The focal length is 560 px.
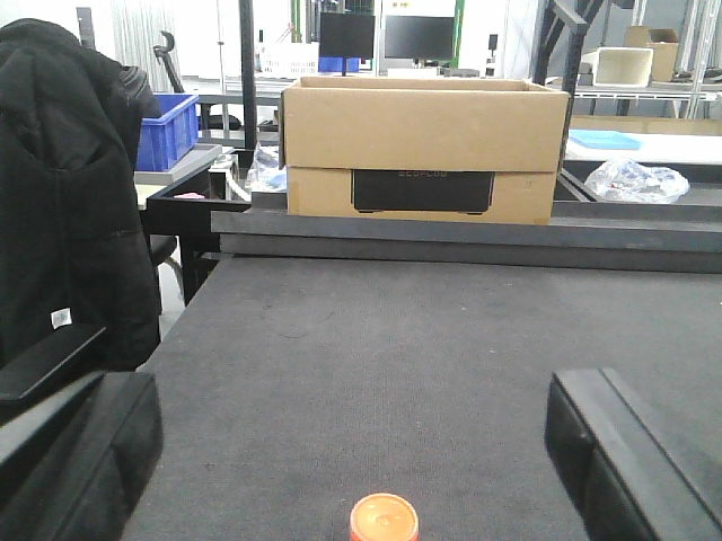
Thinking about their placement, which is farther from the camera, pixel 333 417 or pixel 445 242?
pixel 445 242

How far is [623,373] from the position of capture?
65.0 cm

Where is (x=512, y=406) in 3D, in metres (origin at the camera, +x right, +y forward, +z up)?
(0.177, 0.606, -0.173)

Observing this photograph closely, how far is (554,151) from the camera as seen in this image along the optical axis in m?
0.918

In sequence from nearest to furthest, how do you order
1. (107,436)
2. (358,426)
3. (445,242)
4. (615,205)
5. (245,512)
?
(107,436), (245,512), (358,426), (445,242), (615,205)

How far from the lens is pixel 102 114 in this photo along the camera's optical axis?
1.009 m

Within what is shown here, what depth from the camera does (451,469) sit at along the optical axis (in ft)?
1.702

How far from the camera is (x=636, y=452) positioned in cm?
8.3

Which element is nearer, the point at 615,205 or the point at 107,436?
the point at 107,436

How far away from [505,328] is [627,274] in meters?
0.312

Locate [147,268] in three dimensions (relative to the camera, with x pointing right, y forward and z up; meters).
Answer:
(-0.389, 1.089, -0.045)

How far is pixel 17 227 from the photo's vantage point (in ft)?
3.136

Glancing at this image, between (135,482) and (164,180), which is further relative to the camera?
(164,180)

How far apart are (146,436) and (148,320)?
1.074 meters

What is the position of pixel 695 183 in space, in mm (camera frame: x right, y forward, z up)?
(1086, 1768, 196)

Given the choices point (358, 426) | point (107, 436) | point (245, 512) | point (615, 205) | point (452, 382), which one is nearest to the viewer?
point (107, 436)

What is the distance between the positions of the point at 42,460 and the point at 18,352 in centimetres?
105.4

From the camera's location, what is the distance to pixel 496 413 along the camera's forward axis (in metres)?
0.595

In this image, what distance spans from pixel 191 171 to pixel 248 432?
1136 millimetres

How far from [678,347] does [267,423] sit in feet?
1.732

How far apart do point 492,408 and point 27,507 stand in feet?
1.905

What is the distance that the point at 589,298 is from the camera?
2.788 feet

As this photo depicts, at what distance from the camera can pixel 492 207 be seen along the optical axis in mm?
958
